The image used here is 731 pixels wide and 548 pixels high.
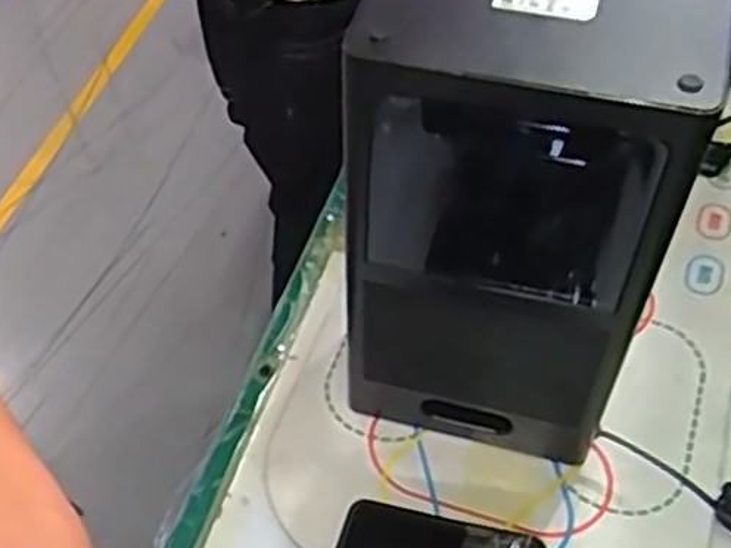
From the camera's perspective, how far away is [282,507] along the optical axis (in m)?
0.730

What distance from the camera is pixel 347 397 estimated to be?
77.0 cm

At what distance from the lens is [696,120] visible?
486mm

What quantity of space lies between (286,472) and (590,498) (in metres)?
0.233

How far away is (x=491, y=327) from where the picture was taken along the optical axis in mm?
640

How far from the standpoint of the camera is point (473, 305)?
63.1 cm

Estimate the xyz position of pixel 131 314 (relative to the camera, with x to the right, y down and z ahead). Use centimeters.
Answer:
(-47.7, 8.3, 195.2)

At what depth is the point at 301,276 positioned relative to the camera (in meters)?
0.891

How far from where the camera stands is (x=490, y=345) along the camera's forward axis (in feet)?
2.154

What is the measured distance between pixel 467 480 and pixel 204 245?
4.112 ft

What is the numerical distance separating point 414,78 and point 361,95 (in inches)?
1.64

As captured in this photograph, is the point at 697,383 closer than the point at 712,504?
No

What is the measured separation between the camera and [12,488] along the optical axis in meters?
0.313

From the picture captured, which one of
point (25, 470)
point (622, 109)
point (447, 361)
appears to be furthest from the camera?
point (447, 361)

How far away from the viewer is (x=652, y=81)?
0.492 meters

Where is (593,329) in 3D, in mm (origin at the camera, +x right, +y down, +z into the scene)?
(141, 35, 610)

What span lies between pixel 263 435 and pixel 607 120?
402 millimetres

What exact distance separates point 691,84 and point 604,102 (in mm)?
41

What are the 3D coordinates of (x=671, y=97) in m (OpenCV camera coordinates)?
(0.148, -0.084, 0.488)

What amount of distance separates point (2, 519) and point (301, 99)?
70.0cm

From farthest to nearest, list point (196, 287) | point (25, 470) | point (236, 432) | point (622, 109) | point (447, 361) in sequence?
point (196, 287) > point (236, 432) > point (447, 361) > point (622, 109) > point (25, 470)

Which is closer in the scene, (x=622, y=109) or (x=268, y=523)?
(x=622, y=109)

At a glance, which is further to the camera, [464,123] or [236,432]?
[236,432]
